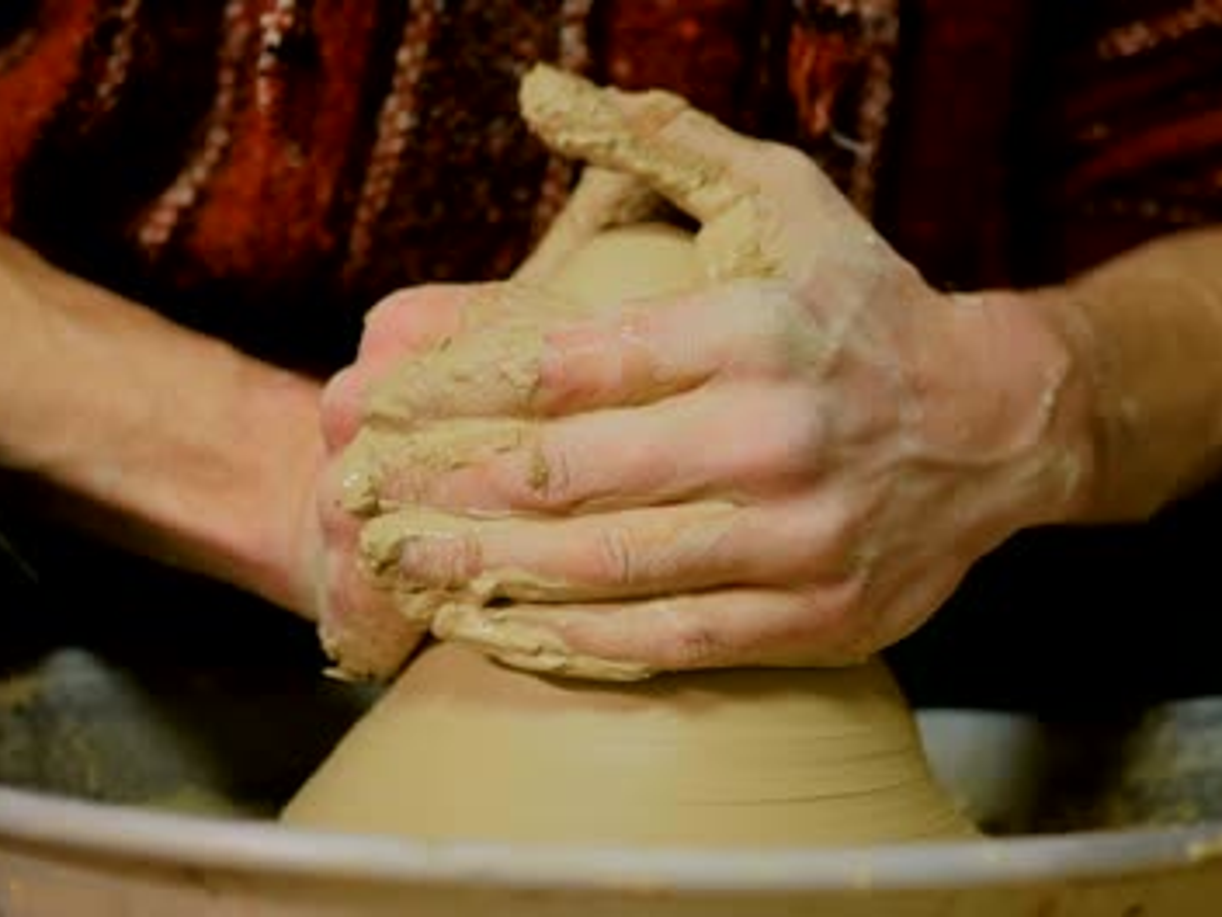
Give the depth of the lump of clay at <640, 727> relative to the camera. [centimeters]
~80 centimeters
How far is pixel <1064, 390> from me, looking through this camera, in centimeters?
~90 centimeters
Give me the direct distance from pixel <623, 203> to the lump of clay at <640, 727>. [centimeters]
~15 centimeters
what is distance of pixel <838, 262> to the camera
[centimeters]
~82 centimeters
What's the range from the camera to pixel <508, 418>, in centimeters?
~79 centimeters
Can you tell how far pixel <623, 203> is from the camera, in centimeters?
~87 centimeters
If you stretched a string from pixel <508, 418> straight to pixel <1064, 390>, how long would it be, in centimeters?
~19 centimeters
